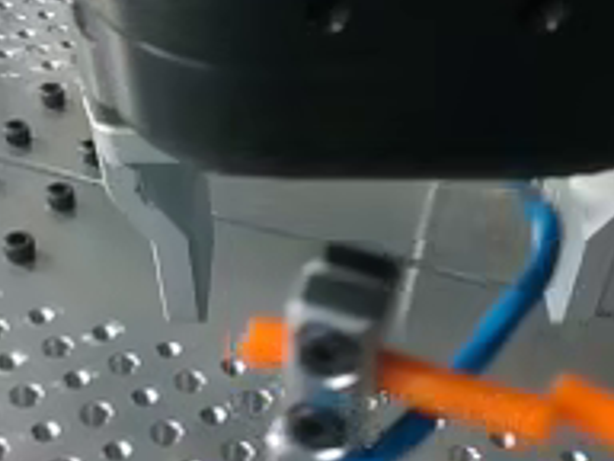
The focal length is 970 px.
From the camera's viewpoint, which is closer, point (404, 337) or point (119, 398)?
point (119, 398)

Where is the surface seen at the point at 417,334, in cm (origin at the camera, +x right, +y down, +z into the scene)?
(3.5, 3.3, 30.6)

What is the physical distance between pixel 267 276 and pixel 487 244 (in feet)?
0.28

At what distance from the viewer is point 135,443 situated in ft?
0.85

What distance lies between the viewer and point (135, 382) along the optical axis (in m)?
0.28

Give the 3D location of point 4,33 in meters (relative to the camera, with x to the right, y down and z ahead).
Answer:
(-0.131, -0.085, 0.421)

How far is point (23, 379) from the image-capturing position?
10.63 inches

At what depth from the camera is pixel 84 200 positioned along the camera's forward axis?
0.34m

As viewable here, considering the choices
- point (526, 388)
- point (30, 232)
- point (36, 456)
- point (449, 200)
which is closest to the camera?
point (36, 456)

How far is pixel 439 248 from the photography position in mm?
344

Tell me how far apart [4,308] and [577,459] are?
0.17m

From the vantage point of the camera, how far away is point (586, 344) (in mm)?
313

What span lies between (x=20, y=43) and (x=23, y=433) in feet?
0.70

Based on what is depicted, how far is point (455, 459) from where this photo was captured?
275mm

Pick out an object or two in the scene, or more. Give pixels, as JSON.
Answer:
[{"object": "post clip", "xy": [330, 350]}, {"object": "blurred orange strip", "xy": [510, 408]}, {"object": "blue cable", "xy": [487, 318]}]

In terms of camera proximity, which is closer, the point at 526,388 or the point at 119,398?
the point at 119,398

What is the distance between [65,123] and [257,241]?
9.8cm

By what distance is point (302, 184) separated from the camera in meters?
0.36
